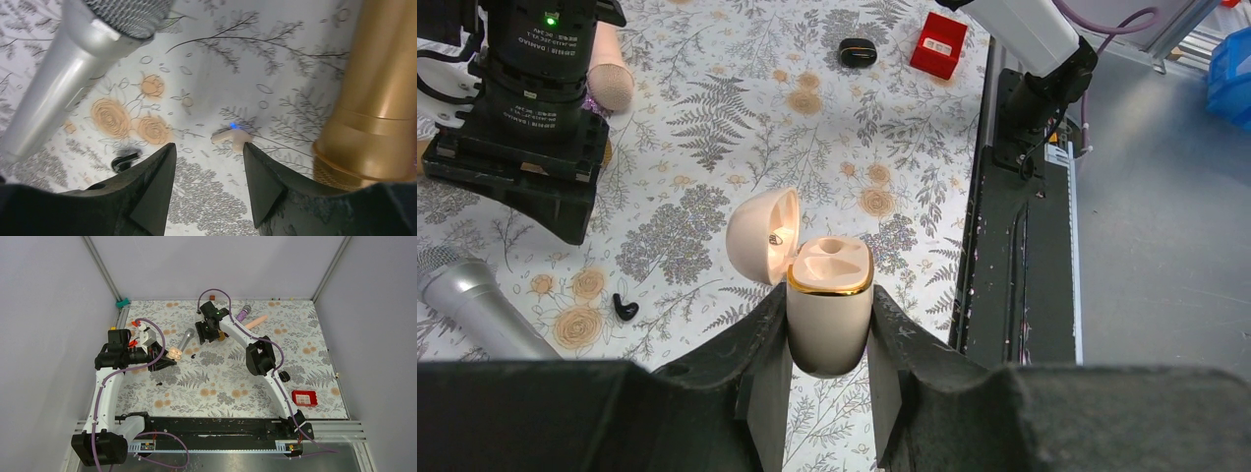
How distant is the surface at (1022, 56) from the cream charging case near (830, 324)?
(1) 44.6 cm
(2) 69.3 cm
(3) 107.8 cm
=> 1
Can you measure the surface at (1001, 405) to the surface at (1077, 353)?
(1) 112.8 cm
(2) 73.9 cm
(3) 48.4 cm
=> 3
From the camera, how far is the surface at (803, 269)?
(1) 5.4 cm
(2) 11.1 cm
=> 2
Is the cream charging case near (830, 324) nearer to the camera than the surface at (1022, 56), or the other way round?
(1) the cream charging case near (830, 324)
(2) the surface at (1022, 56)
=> 1
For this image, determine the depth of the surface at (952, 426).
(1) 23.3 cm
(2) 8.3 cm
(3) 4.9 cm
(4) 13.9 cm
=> 3
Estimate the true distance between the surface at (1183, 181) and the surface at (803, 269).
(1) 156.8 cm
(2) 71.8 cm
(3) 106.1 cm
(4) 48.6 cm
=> 2
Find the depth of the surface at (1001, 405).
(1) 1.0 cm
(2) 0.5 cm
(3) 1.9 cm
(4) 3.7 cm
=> 4
